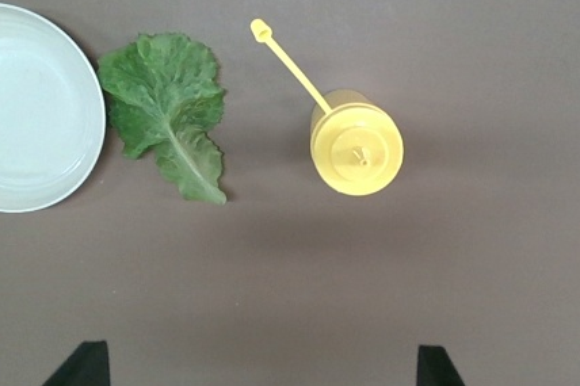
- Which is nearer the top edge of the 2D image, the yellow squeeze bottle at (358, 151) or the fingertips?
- The yellow squeeze bottle at (358, 151)
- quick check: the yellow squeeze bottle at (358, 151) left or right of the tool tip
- Right
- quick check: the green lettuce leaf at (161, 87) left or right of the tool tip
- Left
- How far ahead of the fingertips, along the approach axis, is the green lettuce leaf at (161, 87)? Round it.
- 35cm
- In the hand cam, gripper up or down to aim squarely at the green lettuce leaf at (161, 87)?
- Up
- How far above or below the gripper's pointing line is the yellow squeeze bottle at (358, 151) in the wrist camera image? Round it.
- 5cm up
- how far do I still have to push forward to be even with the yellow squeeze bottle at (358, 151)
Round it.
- 19cm
